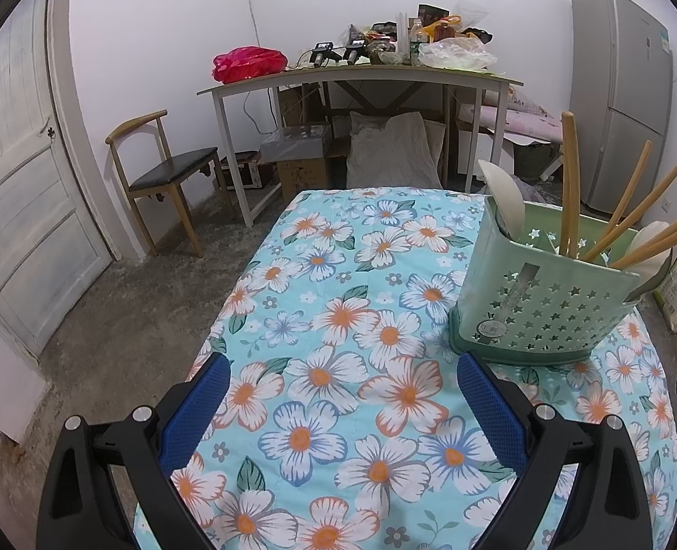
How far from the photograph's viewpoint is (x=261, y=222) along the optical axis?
1420mm

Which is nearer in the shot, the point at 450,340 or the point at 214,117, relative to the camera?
the point at 450,340

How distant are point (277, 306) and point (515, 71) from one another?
7.479ft

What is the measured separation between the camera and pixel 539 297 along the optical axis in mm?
173

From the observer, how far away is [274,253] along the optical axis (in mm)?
388

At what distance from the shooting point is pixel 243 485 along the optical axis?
0.168m

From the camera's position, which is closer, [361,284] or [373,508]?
[373,508]

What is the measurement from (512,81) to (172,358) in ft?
4.747

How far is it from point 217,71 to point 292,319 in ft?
3.431

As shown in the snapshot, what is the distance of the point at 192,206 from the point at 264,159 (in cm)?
70.6

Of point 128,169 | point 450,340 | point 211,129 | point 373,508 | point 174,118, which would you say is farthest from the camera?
point 211,129

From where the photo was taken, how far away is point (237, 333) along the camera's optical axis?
0.289 meters

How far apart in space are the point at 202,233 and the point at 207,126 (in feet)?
2.543

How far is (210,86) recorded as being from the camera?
1464mm

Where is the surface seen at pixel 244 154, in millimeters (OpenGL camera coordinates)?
(-629, 802, -1708)

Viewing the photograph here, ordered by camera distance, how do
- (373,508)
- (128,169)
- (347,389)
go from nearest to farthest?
(373,508) < (347,389) < (128,169)

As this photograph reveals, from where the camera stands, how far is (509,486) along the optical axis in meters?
0.145

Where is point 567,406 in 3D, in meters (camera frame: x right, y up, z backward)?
(0.216, -0.125, -0.183)

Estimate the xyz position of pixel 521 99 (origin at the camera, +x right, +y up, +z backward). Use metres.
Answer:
(1.286, 1.243, -1.413)

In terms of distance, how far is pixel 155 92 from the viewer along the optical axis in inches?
42.50

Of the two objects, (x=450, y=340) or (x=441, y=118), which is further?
(x=441, y=118)

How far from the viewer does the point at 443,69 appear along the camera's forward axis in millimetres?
663

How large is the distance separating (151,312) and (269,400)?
1072 millimetres
